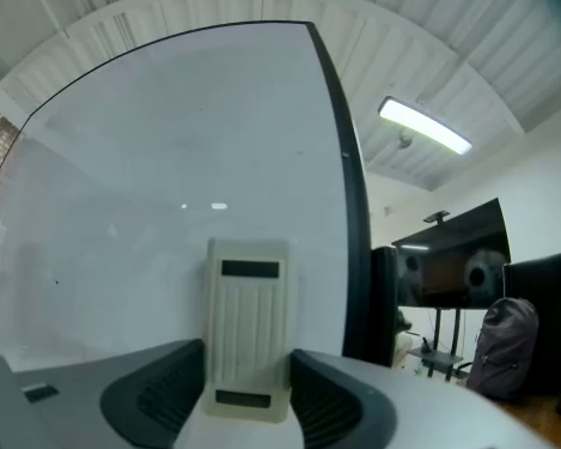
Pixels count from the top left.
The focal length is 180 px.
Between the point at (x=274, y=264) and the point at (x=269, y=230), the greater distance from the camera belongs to the point at (x=269, y=230).
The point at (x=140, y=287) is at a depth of 120 mm.
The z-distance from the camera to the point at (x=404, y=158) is 2463 mm.
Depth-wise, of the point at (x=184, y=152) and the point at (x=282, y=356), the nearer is the point at (x=282, y=356).
